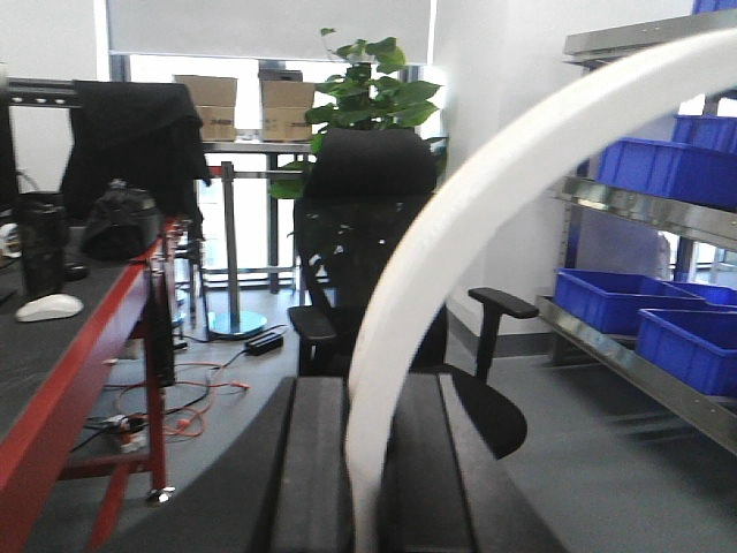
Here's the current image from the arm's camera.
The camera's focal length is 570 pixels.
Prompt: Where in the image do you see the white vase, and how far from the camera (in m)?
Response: White vase not found

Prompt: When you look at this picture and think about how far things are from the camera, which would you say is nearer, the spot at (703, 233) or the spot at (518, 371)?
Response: The spot at (703, 233)

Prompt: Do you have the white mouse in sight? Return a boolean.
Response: True

